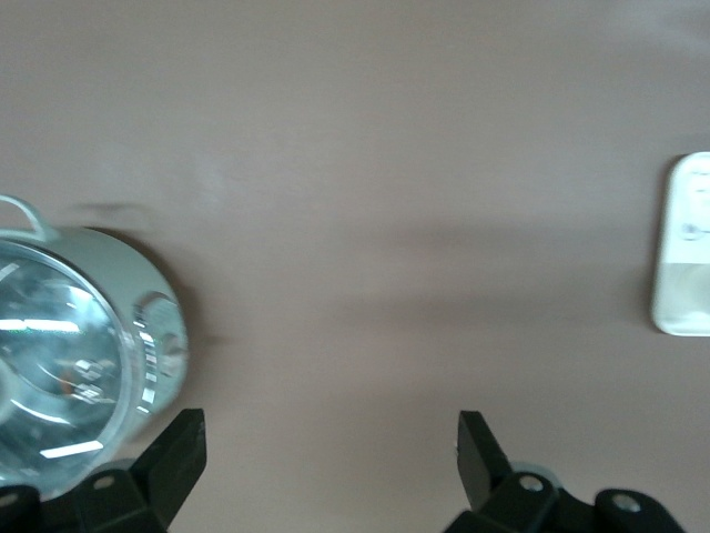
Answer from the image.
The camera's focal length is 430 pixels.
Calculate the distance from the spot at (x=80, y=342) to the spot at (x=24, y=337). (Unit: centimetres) About 5.7 centimetres
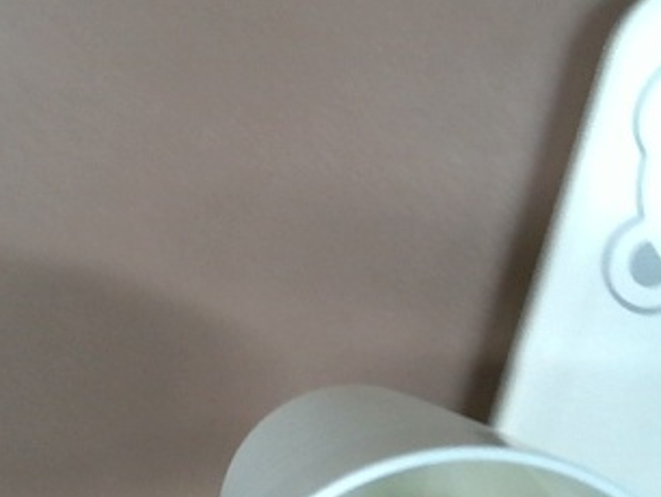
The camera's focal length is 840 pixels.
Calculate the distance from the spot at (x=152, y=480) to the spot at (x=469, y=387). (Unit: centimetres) About 10.5 centimetres
